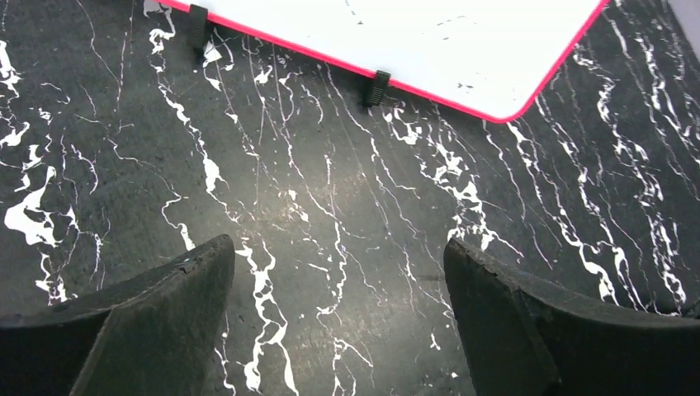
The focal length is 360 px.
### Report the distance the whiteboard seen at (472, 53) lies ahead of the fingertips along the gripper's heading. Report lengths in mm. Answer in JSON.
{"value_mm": 219}

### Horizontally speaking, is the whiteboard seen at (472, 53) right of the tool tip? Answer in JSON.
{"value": true}

